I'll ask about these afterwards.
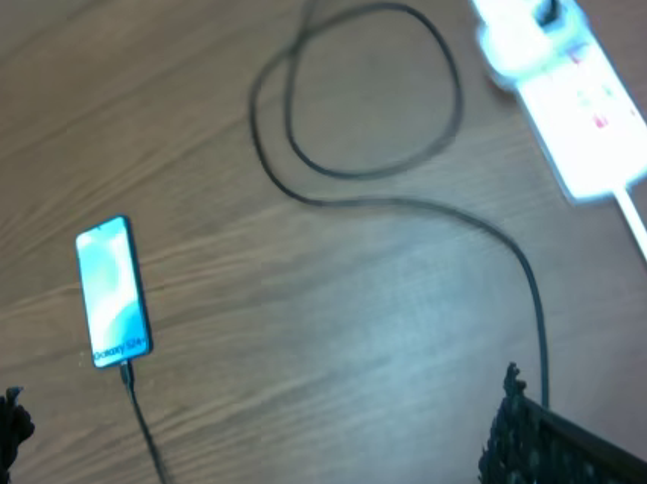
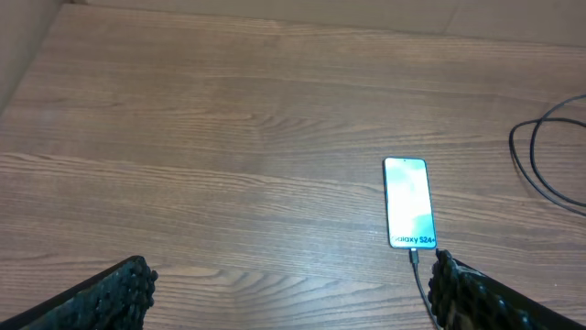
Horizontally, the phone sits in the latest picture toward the right.
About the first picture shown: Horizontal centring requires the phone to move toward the right.
